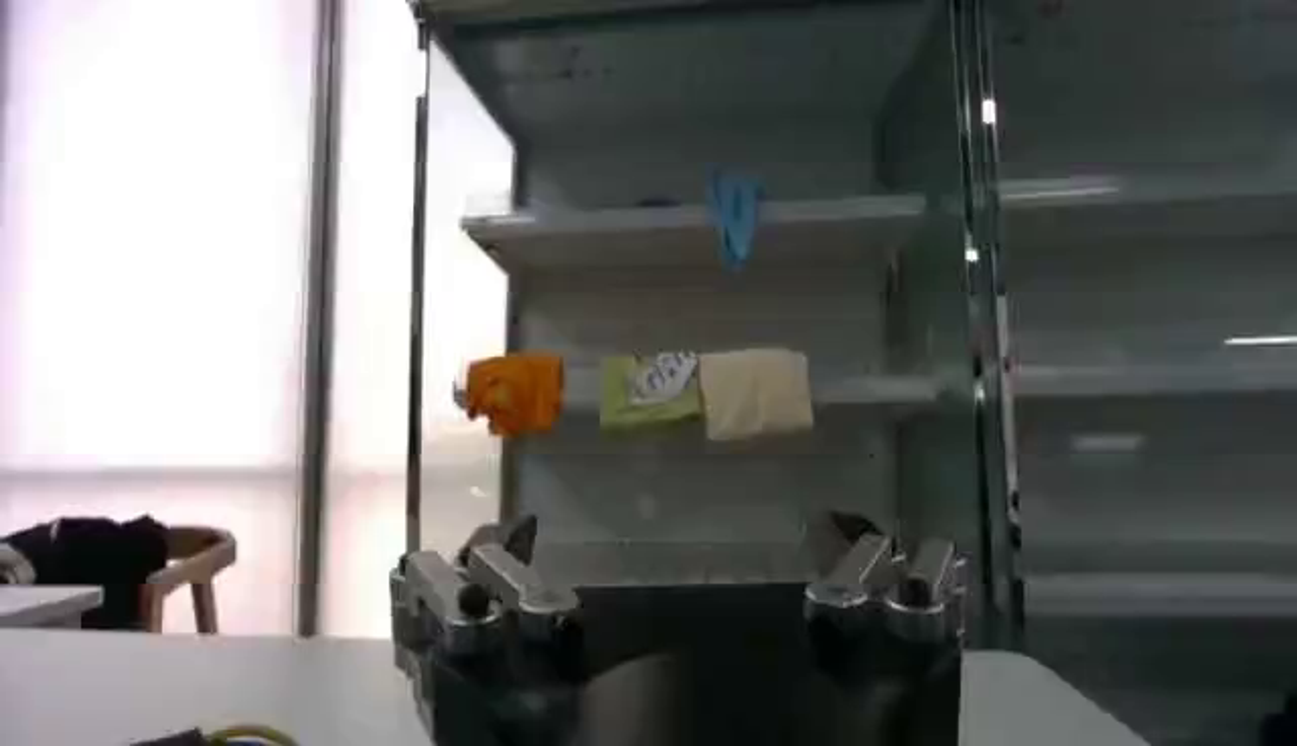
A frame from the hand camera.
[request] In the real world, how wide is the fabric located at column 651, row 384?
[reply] 17.3 cm
